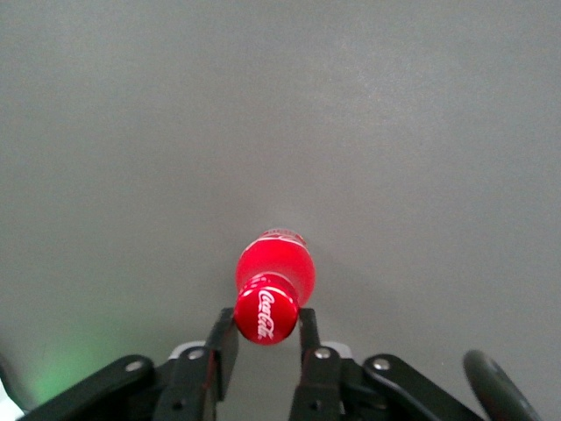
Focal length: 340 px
Prompt: I need to know which is nearer the camera, point column 486, row 34 or the bottle located at column 273, row 284.
[A] point column 486, row 34
[B] the bottle located at column 273, row 284
Response: B

Prompt: If you stretched a string from point column 482, row 337 straight to the bottle located at column 273, row 284, how long would it be?
[A] 49.9 centimeters
[B] 87.1 centimeters
[C] 28.5 centimeters
Response: C

Prompt: how far point column 238, row 191 from point column 5, row 157
[A] 24.0 centimeters
[B] 12.6 centimeters
[C] 6.6 centimeters
Response: A

Prompt: distance from camera to point column 5, row 157?
[A] 33.8 centimeters
[B] 49.2 centimeters
[C] 23.2 centimeters
[D] 71.6 centimeters
Response: A

